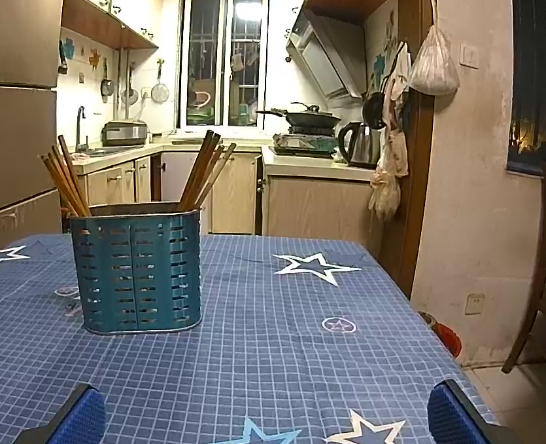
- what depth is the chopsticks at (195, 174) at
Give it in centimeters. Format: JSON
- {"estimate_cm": 42.5}
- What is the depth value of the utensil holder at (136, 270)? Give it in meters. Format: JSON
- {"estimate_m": 0.424}
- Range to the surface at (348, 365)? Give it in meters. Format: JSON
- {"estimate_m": 0.393}
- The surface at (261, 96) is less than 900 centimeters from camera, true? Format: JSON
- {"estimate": true}
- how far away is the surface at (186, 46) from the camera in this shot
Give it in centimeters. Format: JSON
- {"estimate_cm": 338.0}
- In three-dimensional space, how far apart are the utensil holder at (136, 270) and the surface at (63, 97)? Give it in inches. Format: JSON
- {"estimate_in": 95.8}
